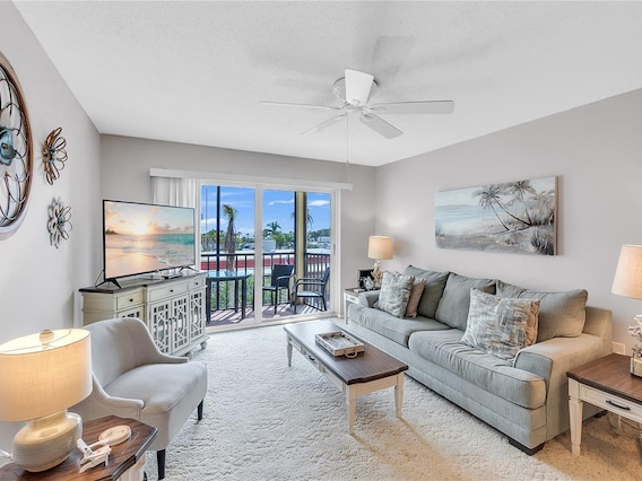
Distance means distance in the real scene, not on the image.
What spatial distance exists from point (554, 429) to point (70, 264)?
381 cm

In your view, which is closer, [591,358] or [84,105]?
[591,358]

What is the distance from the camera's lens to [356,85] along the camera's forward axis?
1921 mm

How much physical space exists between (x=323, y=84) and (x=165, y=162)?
8.54ft

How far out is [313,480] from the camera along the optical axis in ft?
5.95

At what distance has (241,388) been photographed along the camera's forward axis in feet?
9.44

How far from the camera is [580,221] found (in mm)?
2601

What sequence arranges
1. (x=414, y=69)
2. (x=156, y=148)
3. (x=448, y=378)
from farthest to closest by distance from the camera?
(x=156, y=148), (x=448, y=378), (x=414, y=69)

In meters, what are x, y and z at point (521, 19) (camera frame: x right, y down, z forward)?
(1.02, -1.12, 1.55)

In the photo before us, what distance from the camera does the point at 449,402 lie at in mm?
2591

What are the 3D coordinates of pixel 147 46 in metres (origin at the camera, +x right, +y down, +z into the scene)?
(-1.02, -1.15, 1.93)

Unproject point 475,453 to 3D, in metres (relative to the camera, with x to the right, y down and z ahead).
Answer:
(1.00, 1.37, 1.99)

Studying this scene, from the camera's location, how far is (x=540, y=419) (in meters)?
1.93

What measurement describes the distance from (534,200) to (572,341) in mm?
1343

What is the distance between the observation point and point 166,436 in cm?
182

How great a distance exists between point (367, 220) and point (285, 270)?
63.5 inches

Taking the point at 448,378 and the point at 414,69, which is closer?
the point at 414,69

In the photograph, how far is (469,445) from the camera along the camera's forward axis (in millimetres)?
2064

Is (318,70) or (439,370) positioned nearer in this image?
(318,70)

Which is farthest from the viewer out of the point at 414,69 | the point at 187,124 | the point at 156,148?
the point at 156,148

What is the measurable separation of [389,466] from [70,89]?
3.53m

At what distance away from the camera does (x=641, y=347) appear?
1933 millimetres

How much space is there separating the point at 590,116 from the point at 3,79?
12.6 feet
